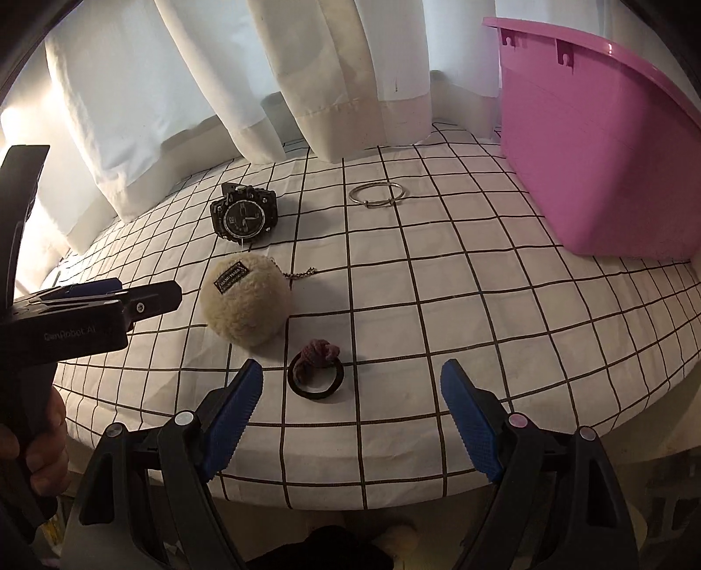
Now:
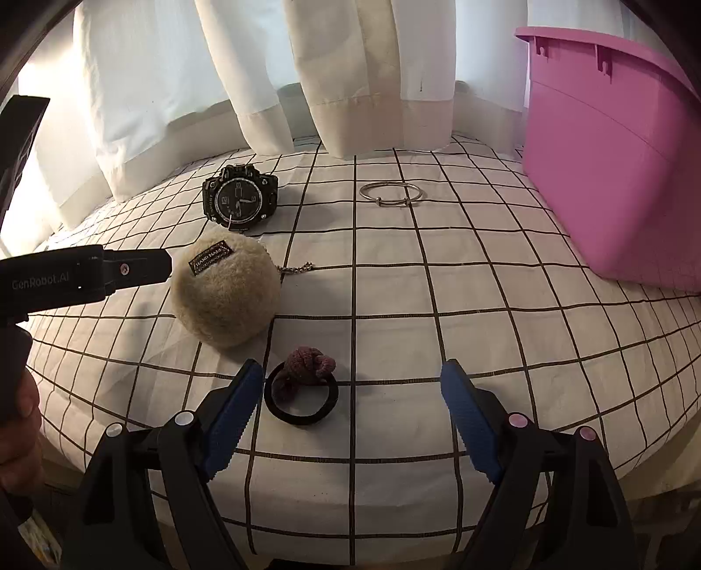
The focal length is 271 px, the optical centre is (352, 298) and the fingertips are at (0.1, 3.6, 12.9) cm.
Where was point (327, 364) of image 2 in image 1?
[333, 351]
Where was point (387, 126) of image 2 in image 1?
[369, 127]
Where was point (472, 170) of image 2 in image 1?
[452, 160]
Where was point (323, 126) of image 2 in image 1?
[309, 134]
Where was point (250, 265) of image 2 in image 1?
[265, 281]
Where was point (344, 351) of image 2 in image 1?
[346, 339]
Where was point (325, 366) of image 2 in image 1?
[331, 353]
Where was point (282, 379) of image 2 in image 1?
[301, 365]
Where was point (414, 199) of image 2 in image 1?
[397, 197]
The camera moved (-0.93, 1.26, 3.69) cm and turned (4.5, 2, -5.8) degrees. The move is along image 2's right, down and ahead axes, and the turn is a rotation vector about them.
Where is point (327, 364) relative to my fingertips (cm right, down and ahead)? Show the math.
Match in image 1: (333, 351)
Lens distortion: small
With the camera's turn undone = (333, 351) rotated by (-4.5, -2, 5.8) degrees = (317, 371)
Parallax in x = 317 - 327 = -10 px
Pixels from centre = 317 - 352 = -35 px
Depth = (focal length · move right - pixels from centre · move ahead) / parallax = (271 · (-0.93) - (-35) · 3.69) / (-10) = (-252.03 - (-129.15)) / (-10) = -122.88 / (-10) = 12.3 cm
Right of the camera = (x - centre x) · depth / focal length = (327 - 352) · 12.3 / 271 = -1.1 cm
Down from the camera = (y - centre y) · depth / focal length = (364 - 298) · 12.3 / 271 = 3.0 cm
Offset = (right, down, depth) - fingertips = (-1.1, 3.0, 12.3) - (0.1, 3.6, 12.9) = (-1.2, -0.6, -0.6) cm
Between the fingers? yes
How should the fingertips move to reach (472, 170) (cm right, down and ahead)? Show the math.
Match in image 1: (452, 160)
Lens distortion: noticeable, but triangulation still works here
With the camera's turn undone = (452, 160) rotated by (-4.5, -2, 5.8) degrees = (450, 197)
Parallax in y = 197 - 170 = 27 px
Pixels from centre = 197 - 298 = -101 px
Depth = (focal length · move down - pixels from centre · move ahead) / parallax = (271 · 1.26 - (-101) · 3.69) / 27 = (341.46 - (-372.69)) / 27 = 714.15 / 27 = 26.4 cm
Right of the camera ≈ 13.9 cm
Down from the camera ≈ -14.7 cm
Offset = (right, down, depth) - fingertips = (13.9, -14.7, 26.4) - (0.1, 3.6, 12.9) = (13.8, -18.3, 13.5) cm
Between the fingers? no
